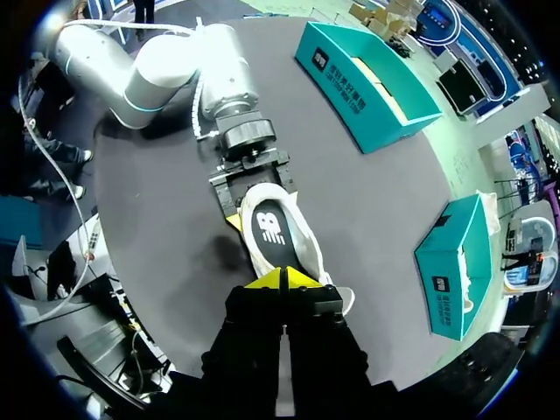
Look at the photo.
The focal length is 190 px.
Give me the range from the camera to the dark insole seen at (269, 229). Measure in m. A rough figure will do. Its depth is about 0.29 m.
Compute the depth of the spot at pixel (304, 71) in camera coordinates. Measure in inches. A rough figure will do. Around 17 in.
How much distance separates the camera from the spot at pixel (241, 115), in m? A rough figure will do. Maybe 0.25 m.
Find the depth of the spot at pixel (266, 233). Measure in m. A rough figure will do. Roughly 0.29 m.
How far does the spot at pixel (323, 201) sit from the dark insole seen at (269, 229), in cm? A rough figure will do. That's roughly 13 cm.
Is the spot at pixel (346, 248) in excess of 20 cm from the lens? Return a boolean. True
